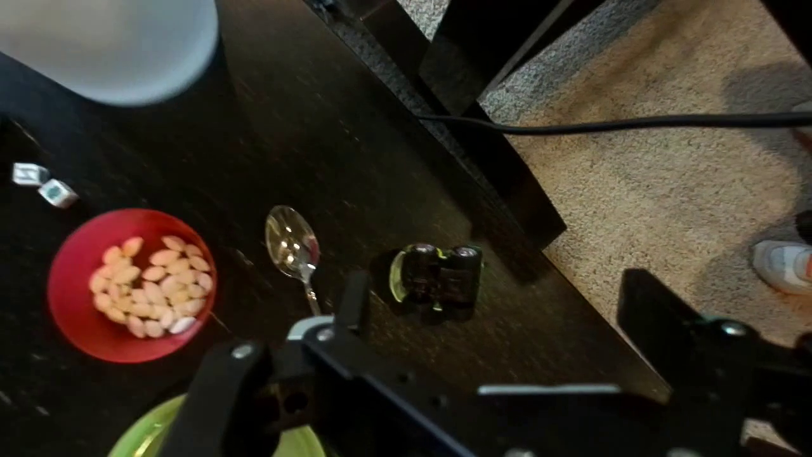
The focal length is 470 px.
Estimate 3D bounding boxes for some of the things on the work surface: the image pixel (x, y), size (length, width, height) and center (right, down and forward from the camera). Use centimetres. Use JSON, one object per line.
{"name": "red bowl", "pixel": [72, 308], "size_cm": [12.2, 11.4, 4.7], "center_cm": [-22.1, 4.6, 39.0]}
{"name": "silver spoon", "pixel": [292, 245], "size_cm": [9.9, 4.1, 2.3], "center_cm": [-9.7, 2.8, 42.4]}

